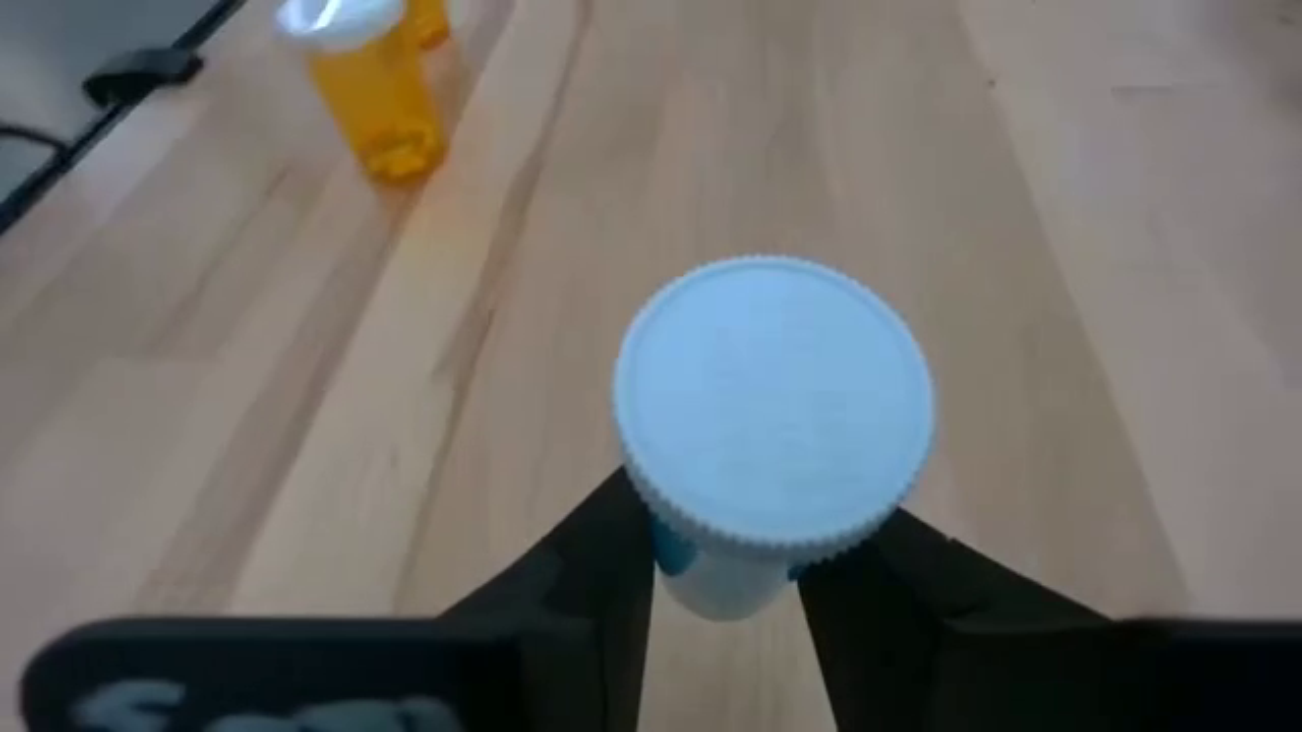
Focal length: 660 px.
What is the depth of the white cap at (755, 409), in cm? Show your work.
Real size ≈ 2.5 cm
Opposite edges: (615, 409), (932, 409)
Apparent size = 932 − 615 = 317 px
Distance = focal length × real size ÷ apparent size = 660 × 2.5 ÷ 317 = 5.2 cm
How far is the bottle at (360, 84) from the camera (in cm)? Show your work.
Real size ≈ 3.9 cm
Opposite edges: (327, 104), (415, 52)
Apparent size = √((415 − 327)² + (104 − 52)²) = 102 px
Distance = focal length × real size ÷ apparent size = 660 × 3.9 ÷ 102 = 25.2 cm
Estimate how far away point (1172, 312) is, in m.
0.198
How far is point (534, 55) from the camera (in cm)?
33.4
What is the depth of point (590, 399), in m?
0.199
